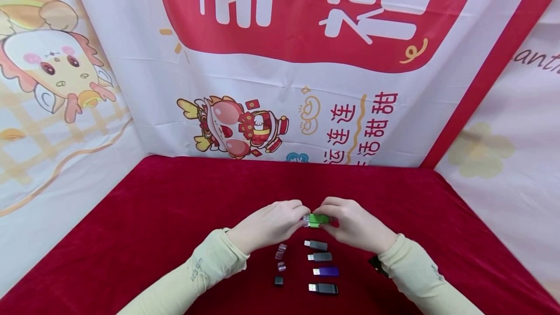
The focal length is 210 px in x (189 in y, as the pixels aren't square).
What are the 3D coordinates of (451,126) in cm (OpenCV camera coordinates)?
(52.9, -10.8, 66.5)

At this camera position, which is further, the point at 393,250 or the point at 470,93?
the point at 470,93

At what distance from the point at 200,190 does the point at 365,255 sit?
1.504 ft

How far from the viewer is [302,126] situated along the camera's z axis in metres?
0.668

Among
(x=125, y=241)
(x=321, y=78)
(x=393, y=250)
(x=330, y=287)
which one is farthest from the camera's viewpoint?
(x=321, y=78)

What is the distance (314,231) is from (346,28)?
53.9cm

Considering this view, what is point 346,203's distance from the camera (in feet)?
1.165

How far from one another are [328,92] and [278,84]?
5.61 inches

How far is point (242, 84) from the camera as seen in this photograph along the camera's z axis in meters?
0.576

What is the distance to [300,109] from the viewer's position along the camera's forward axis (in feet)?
2.064

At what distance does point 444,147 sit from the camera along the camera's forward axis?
0.706 metres

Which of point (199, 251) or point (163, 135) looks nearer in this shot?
point (199, 251)

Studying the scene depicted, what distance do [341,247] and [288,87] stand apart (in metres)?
0.461

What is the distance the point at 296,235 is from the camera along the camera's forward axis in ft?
1.620

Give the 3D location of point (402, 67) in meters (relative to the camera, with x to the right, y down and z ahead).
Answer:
(0.293, -0.246, 0.522)

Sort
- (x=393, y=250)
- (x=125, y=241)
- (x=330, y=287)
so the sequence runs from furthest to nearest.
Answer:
(x=125, y=241)
(x=330, y=287)
(x=393, y=250)

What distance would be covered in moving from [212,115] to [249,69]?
0.651 ft

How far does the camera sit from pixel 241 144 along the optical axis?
0.691 meters

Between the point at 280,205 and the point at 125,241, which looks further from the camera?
the point at 125,241

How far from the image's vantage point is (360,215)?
34.0 centimetres

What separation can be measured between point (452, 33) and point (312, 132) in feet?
1.358

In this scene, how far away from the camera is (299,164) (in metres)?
0.733

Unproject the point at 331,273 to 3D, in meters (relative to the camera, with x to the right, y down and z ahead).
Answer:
(0.095, 0.259, 0.422)
